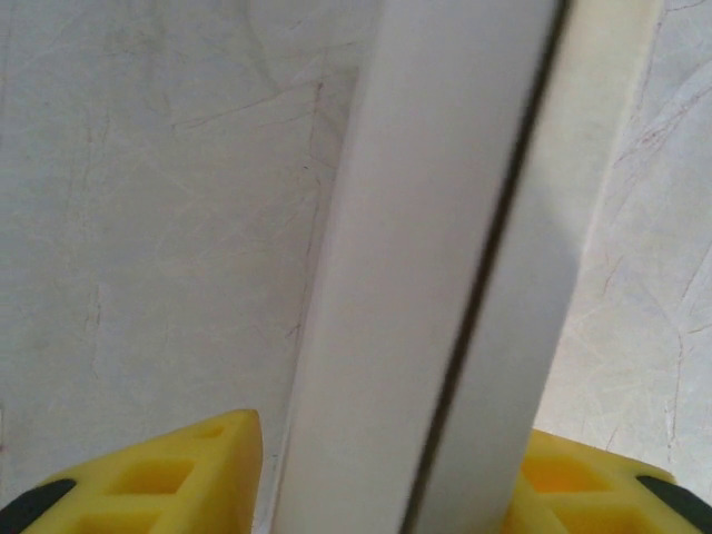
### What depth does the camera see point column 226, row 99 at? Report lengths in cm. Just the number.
16.5

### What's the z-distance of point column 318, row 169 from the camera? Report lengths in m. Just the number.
0.173

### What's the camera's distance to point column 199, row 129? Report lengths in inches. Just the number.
6.5

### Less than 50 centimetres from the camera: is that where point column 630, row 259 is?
Yep

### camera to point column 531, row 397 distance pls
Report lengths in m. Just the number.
0.054

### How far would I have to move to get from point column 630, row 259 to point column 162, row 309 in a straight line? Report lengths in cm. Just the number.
20.2

